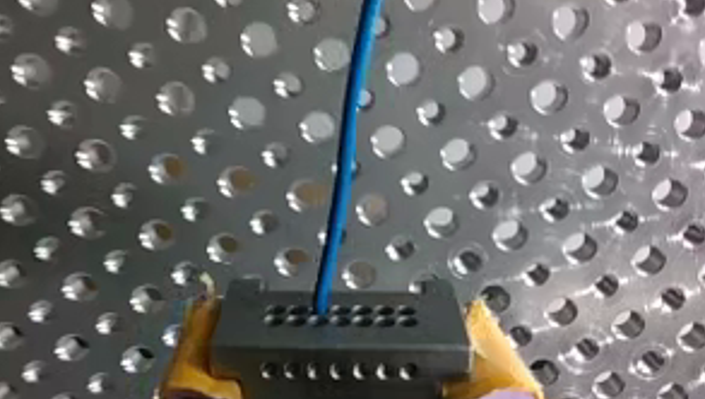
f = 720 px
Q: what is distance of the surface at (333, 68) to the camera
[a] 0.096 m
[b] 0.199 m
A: b
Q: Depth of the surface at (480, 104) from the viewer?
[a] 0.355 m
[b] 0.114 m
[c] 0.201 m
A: c
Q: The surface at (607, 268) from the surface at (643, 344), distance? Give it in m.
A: 0.027 m
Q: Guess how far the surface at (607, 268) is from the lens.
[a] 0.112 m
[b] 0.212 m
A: b
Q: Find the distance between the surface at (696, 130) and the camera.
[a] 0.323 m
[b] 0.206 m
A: b
